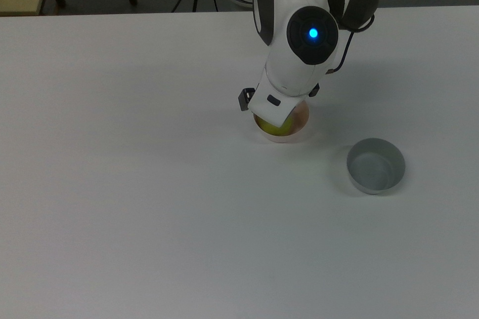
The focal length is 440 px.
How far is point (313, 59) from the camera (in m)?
0.567
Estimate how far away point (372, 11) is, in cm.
64.4
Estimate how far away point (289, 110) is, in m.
0.696
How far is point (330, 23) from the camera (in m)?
0.565
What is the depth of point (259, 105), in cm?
69.1
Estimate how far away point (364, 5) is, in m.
0.623
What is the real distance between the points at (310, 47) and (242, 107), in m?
0.289
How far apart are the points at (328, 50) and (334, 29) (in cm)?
2.8
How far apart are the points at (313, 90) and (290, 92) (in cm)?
15.1
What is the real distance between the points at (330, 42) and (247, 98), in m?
0.259
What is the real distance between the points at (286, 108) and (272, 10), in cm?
15.4
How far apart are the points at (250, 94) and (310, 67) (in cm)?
23.5
